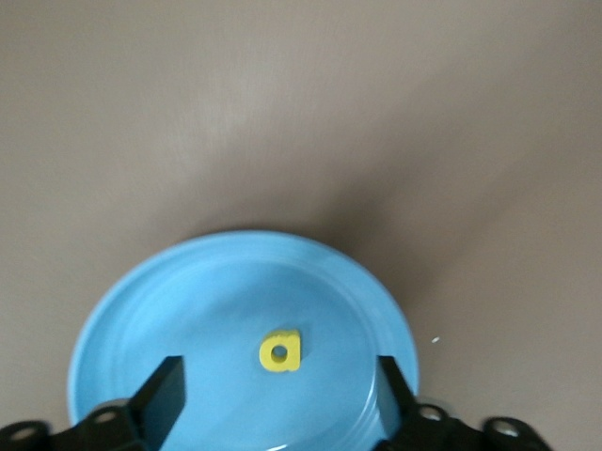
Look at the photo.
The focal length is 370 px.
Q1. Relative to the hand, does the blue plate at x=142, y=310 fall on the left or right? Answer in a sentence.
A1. Relative to the gripper, the blue plate at x=142, y=310 is on the left.

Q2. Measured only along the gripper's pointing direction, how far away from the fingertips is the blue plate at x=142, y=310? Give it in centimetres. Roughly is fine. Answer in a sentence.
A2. The blue plate at x=142, y=310 lies ahead of the gripper tips, along the gripper axis, by 5 centimetres.

